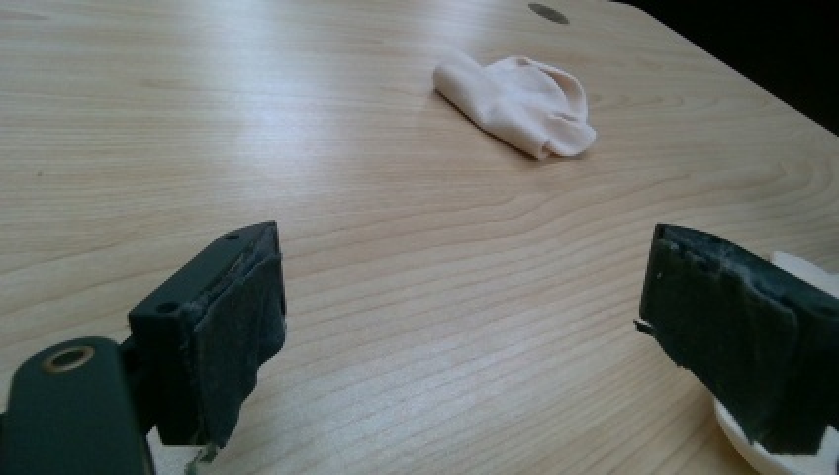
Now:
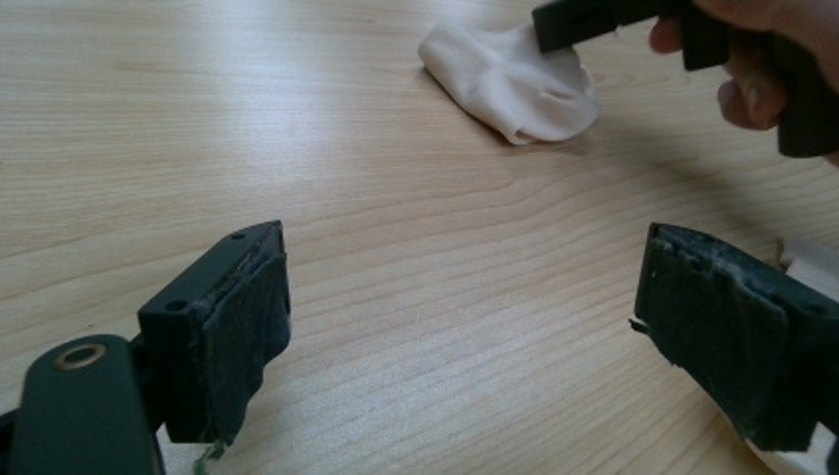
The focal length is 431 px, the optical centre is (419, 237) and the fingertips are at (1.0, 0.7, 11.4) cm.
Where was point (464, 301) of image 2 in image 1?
[468, 309]
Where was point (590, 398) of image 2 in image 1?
[587, 401]
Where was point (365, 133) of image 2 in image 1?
[377, 149]
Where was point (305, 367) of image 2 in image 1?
[324, 366]
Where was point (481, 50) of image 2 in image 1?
[492, 73]
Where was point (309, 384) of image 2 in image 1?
[328, 383]
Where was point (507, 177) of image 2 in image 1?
[509, 192]
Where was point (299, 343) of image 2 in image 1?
[317, 345]
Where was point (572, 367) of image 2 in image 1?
[571, 371]
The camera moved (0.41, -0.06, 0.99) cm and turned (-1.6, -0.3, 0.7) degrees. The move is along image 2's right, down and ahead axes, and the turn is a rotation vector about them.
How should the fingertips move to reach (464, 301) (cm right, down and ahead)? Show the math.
Same point in image 1: (468, 309)
Lens distortion: small
Corrected for the turn = (468, 309) rotated by (1.6, 0.3, -0.7) degrees = (471, 296)
Shift in x = 471 − 464 = 7 px, too small to triangulate
Depth by eye ≈ 14.6 cm
Right of the camera = (x − centre x) × depth ÷ focal length = (464 − 419) × 14.6 ÷ 431 = 1.5 cm
Down from the camera = (y − centre y) × depth ÷ focal length = (301 − 237) × 14.6 ÷ 431 = 2.2 cm
From the fingertips = (right, down, depth) − fingertips = (1.5, 2.2, 14.6) − (1.0, 0.7, 11.4) = (0.5, 1.5, 3.2) cm
Would the fingertips close on that exact spot? no
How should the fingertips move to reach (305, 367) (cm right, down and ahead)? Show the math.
Same point in image 1: (324, 366)
Lens distortion: small
Corrected for the turn = (324, 366) rotated by (1.6, 0.3, -0.7) degrees = (329, 354)
Shift in x = 329 − 305 = 24 px
Pixels from centre = 329 − 419 = -90 px
Depth = (focal length × move right − pixels from centre × move ahead) ÷ shift = (431 × 0.41 − (-90) × 0.99) ÷ 24 = (176.71 − (-89.1)) ÷ 24 = 265.81 ÷ 24 = 11.1 cm
Right of the camera = (x − centre x) × depth ÷ focal length = (305 − 419) × 11.1 ÷ 431 = -2.9 cm
Down from the camera = (y − centre y) × depth ÷ focal length = (367 − 237) × 11.1 ÷ 431 = 3.3 cm
From the fingertips = (right, down, depth) − fingertips = (-2.9, 3.3, 11.1) − (1.0, 0.7, 11.4) = (-3.9, 2.6, -0.3) cm
Would the fingertips close on that exact spot? no
